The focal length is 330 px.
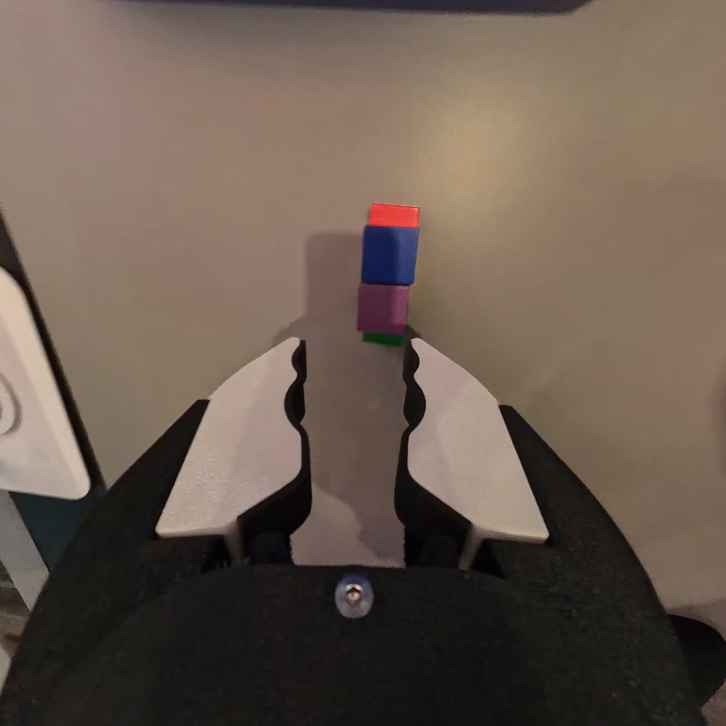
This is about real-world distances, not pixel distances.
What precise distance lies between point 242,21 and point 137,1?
0.06 m

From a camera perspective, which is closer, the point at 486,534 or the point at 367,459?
the point at 486,534

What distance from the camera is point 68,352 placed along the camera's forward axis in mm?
259

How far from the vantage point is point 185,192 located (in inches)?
7.94

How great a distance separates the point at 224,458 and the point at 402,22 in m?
0.21

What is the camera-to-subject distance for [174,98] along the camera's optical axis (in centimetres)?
18.3

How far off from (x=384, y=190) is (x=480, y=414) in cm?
15.0

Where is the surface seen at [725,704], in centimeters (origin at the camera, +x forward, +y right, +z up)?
(143.8, 153.9, -145.5)

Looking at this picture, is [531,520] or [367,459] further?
[367,459]

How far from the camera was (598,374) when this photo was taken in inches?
8.52

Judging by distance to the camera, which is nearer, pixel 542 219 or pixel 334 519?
pixel 542 219

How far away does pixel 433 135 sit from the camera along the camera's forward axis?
17.7cm

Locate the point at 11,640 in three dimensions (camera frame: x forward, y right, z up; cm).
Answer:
(210.0, -225.4, -178.4)

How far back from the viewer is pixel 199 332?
0.24 metres

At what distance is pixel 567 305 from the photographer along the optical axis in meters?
0.20

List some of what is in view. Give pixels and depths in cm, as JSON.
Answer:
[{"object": "purple cube", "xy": [383, 308], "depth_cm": 16.5}, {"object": "blue cube", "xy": [388, 254], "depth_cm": 15.5}, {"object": "grey table", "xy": [562, 180], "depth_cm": 17.8}, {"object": "red cube", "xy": [394, 216], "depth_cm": 17.1}]

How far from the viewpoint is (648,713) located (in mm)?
42

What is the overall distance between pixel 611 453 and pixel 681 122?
0.20m
